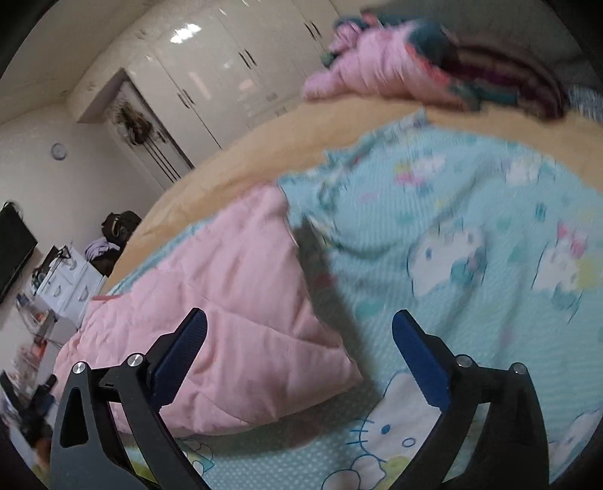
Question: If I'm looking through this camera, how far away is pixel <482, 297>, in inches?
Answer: roughly 5.9 inches

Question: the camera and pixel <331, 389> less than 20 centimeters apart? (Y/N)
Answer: Y

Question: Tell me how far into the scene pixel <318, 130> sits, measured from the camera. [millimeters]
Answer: roughly 720 millimeters

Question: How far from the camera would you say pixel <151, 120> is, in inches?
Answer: roughly 85.2 inches

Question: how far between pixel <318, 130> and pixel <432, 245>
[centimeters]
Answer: roughly 65.9 centimeters

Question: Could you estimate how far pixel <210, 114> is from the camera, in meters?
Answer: roughly 2.140 meters

